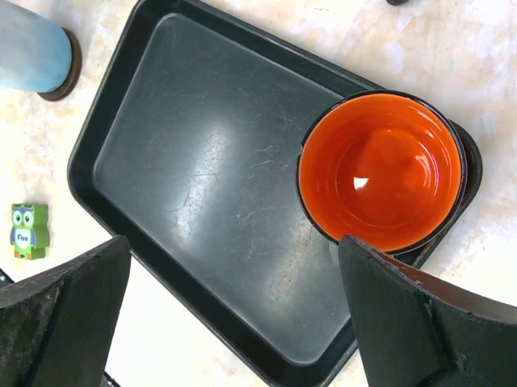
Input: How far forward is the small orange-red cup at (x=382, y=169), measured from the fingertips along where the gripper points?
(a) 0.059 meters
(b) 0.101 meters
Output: b
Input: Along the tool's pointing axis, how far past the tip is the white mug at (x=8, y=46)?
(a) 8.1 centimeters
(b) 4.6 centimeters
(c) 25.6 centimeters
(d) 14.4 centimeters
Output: c
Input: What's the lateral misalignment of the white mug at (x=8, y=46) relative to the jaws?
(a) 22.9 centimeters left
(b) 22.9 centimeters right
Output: a
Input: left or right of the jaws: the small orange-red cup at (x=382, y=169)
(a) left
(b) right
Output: b
